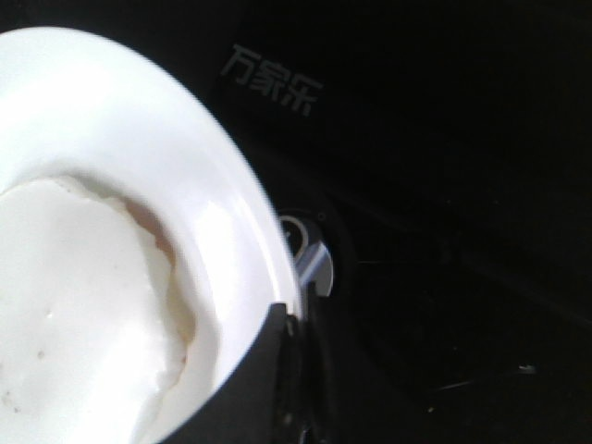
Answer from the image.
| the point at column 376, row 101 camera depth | 18.3 cm |
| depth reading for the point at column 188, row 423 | 6.3 cm |
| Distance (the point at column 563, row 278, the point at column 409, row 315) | 5.6 cm |
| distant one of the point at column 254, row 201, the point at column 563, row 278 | the point at column 563, row 278 |
